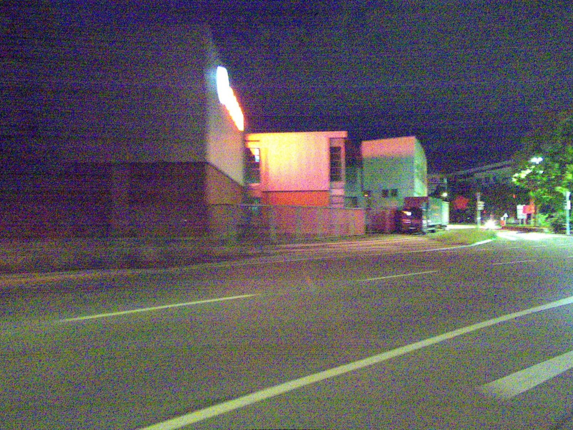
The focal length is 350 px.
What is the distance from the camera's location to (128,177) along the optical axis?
19334mm

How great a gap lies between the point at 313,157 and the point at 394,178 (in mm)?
15929

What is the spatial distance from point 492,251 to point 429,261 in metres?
5.38

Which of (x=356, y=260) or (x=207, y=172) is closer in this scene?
(x=356, y=260)

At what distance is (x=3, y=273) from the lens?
7326 mm

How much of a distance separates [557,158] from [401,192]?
17226mm

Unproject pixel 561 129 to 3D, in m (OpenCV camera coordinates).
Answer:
(32.14, -9.60, 41.24)

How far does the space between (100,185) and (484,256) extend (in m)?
18.8

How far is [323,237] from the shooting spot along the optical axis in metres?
23.2

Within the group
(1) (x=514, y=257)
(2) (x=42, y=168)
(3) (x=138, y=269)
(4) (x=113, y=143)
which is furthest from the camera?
(4) (x=113, y=143)

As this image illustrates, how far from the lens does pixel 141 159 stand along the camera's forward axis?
19.3 meters

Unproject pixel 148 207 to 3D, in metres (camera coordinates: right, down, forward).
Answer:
(-7.57, -0.39, 19.32)

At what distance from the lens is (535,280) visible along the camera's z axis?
8.09m

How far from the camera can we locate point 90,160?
19348 millimetres

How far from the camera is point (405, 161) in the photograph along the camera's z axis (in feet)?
147

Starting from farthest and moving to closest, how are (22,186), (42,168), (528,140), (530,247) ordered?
1. (528,140)
2. (530,247)
3. (22,186)
4. (42,168)

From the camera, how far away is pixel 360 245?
669 inches

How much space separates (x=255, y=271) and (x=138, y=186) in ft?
43.2

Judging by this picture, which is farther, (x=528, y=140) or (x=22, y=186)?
(x=528, y=140)

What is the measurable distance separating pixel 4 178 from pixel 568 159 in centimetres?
4967

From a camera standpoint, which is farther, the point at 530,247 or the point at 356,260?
the point at 530,247

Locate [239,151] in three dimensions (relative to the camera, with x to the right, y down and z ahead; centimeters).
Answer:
(-433, -559, 3226)

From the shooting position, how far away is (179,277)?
784cm
